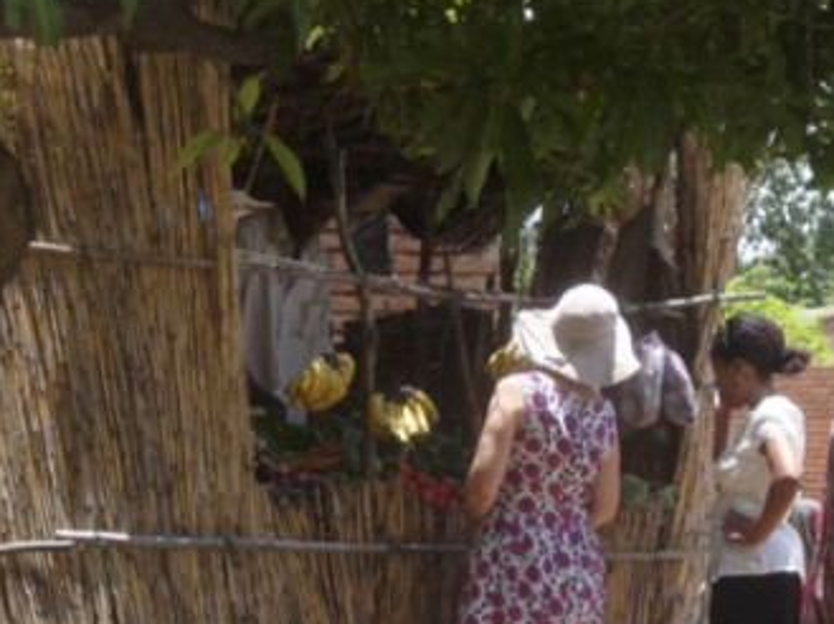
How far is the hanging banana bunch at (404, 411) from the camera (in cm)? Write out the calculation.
Edge pixels: (368, 416), (438, 416)
Physical size ≈ 22.3 cm
Size in the image = 438 - 368 = 70 px
Focal length ≈ 1660 px
Depth = focal length * physical size / size in the image = 1660 * 22.3 / 70 = 528.8 cm
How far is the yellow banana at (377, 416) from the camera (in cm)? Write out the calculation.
Edge pixels: (378, 391), (378, 435)
Physical size ≈ 13.8 cm
Size in the image = 435 - 391 = 44 px
Depth = focal length * physical size / size in the image = 1660 * 13.8 / 44 = 520.6 cm
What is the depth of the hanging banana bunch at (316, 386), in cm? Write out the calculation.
Edge pixels: (349, 353), (293, 409)
Physical size ≈ 25.8 cm
Size in the image = sqrt((349 - 293)^2 + (409 - 353)^2) = 79 px
Depth = focal length * physical size / size in the image = 1660 * 25.8 / 79 = 542.1 cm
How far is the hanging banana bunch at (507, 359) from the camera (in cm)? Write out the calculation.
Edge pixels: (486, 369), (520, 352)
Physical size ≈ 13.3 cm
Size in the image = sqrt((520 - 486)^2 + (369 - 352)^2) = 38 px
Depth = focal length * physical size / size in the image = 1660 * 13.3 / 38 = 581.0 cm
